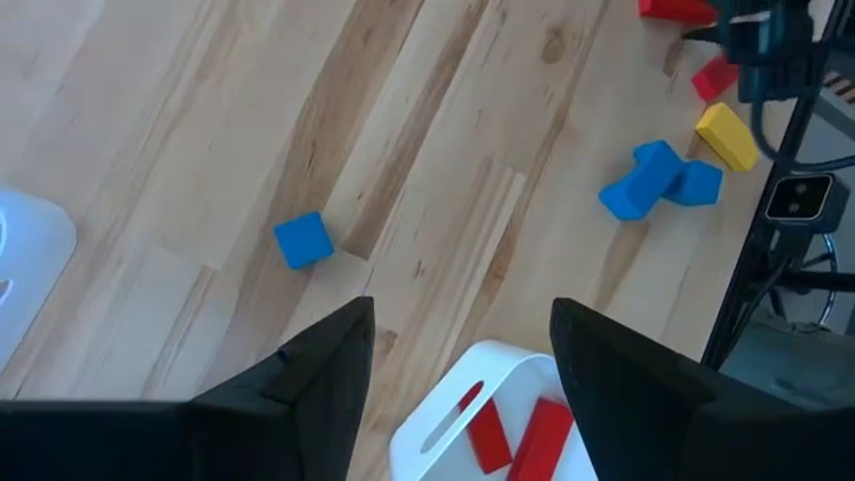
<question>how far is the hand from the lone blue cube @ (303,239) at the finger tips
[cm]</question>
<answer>20.1</answer>
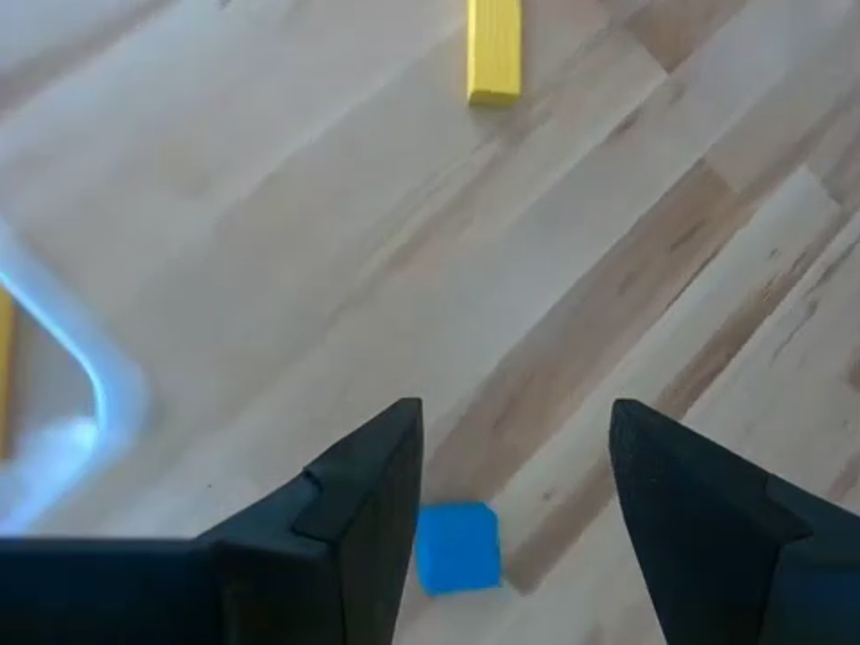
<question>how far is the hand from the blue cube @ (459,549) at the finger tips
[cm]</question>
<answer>14.9</answer>
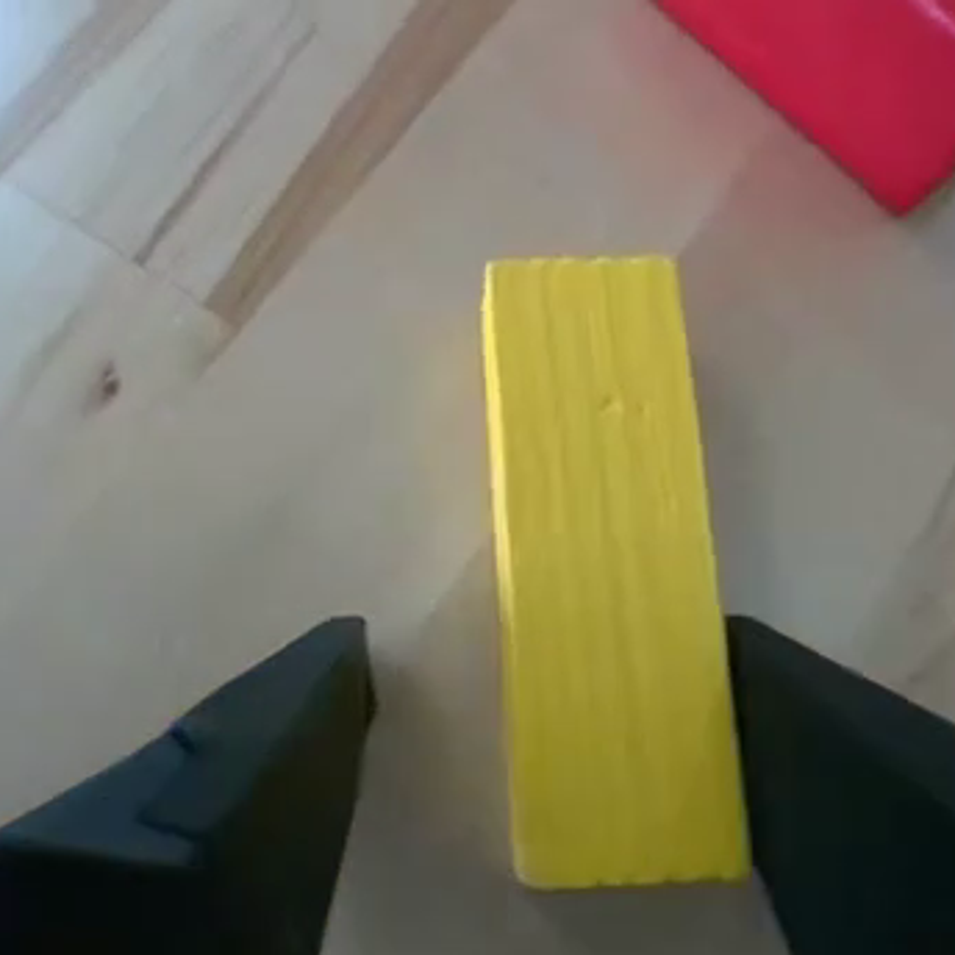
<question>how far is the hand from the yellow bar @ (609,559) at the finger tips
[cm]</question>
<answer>2.3</answer>
